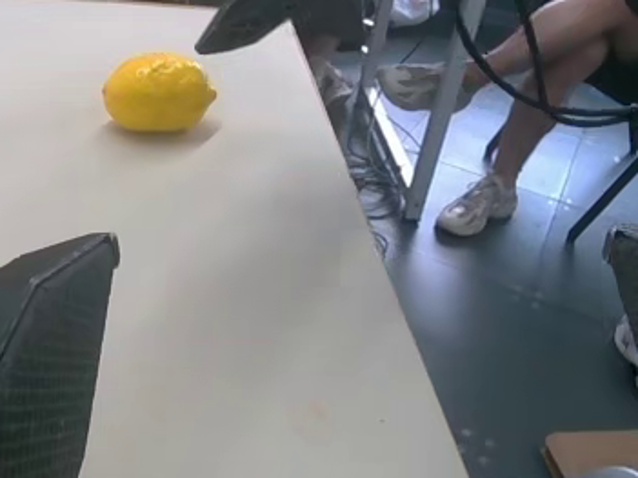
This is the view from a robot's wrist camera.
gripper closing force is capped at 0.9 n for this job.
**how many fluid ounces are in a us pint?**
there are 16 us fluid ounces in a us pint.

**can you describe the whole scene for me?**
a lemon rests near the far end of a white table, with dark gripper parts poking in around the edges of the view. to the right, a seated person's bare legs and light sneakers can be seen over a dark tiled floor. there are also some black cables and a metal table leg or frame nearby.

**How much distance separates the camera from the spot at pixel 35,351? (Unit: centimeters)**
6.9 cm

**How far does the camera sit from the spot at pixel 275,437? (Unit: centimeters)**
29.9 cm

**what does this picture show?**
a yellow lemon sits on a white tabletop, with dark gripper parts at the edges and someone's legs visible beyond the table.

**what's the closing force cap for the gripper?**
it's capped at 0.9 n.

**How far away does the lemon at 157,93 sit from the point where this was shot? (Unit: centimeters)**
45.8 cm

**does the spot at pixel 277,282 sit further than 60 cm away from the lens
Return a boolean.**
false

